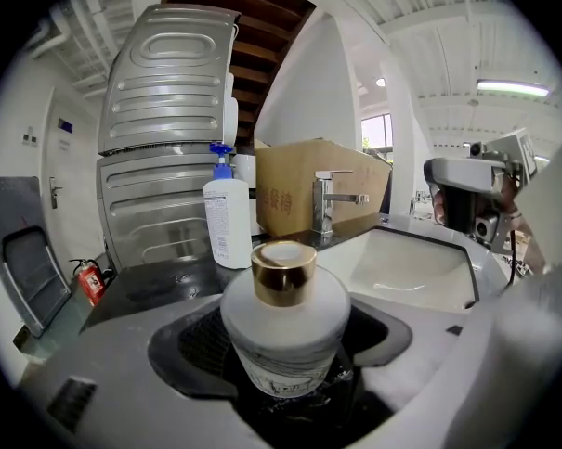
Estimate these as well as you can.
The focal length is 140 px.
the surface at [301, 159] z-depth	449 millimetres
estimated depth of the surface at [286, 182]	540 millimetres
range to the surface at [293, 111]	1221 millimetres
the surface at [189, 194] camera distance	445 millimetres
the surface at [399, 179] or the surface at [315, 162] in front	the surface at [315, 162]
estimated depth of the surface at [307, 111]	1061 millimetres
